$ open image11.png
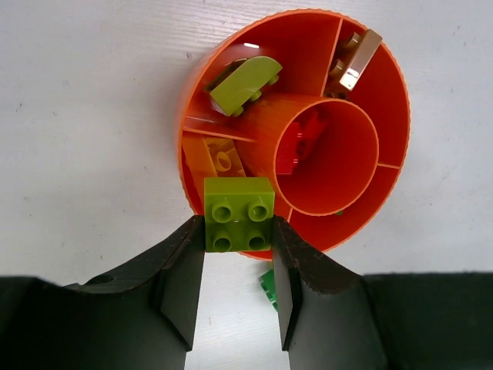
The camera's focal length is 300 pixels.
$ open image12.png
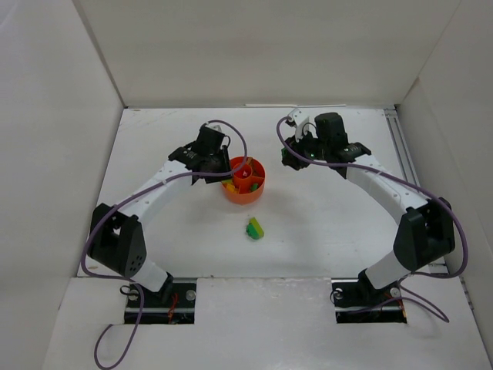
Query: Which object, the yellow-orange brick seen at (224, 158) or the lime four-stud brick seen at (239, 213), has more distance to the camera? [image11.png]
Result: The more distant is the yellow-orange brick.
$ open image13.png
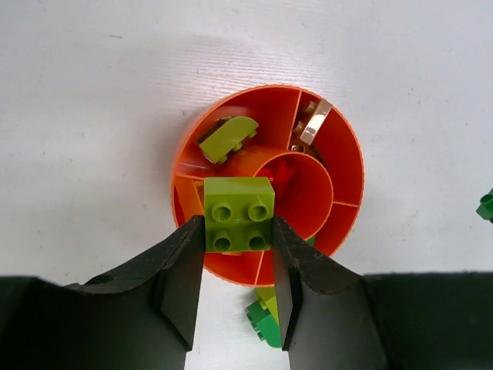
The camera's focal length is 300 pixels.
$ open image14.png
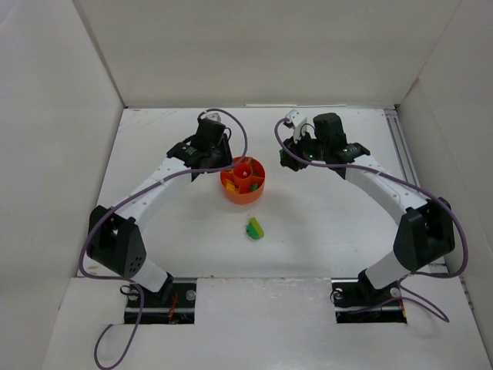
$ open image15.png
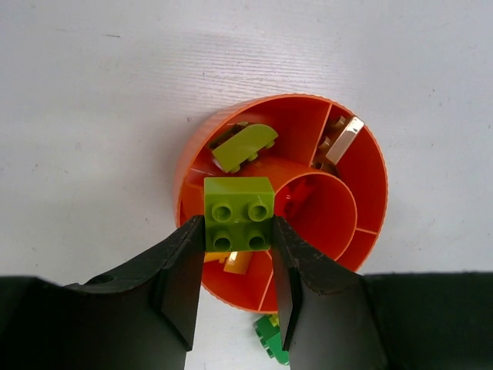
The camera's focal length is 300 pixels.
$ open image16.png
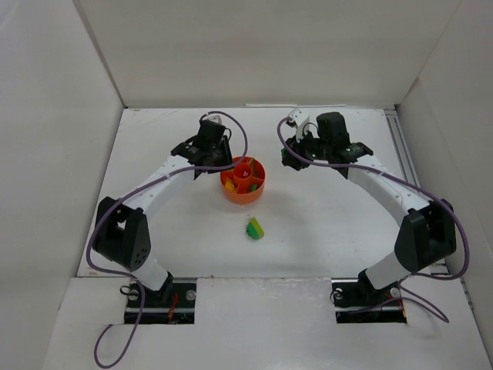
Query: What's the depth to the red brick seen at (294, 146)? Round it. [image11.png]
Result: 18 cm or so.
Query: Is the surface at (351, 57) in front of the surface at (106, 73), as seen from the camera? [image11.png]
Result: Yes
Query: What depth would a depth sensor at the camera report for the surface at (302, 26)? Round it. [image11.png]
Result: The depth is 17 cm.
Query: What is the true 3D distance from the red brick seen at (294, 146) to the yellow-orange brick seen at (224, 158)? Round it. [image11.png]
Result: ~4 cm
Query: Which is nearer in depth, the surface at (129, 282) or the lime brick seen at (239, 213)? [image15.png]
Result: The closer one is the surface at (129, 282).
